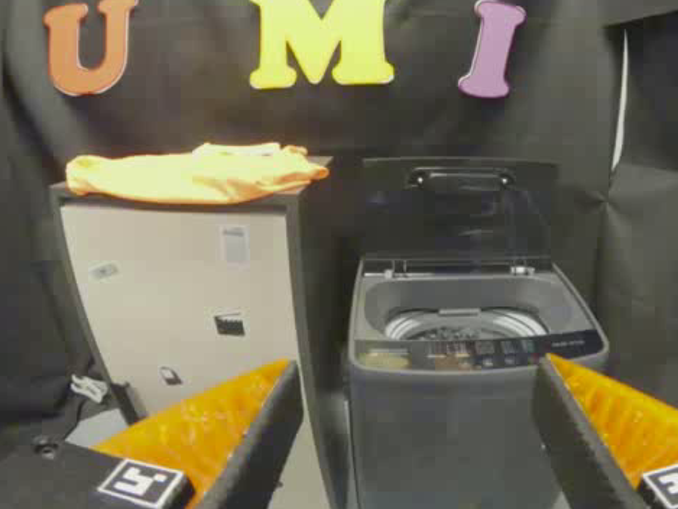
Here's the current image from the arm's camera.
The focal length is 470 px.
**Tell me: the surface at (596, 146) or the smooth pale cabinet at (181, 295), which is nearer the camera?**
the smooth pale cabinet at (181, 295)

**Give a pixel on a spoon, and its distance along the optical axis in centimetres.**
not in view

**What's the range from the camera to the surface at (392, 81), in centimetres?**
98.8 cm

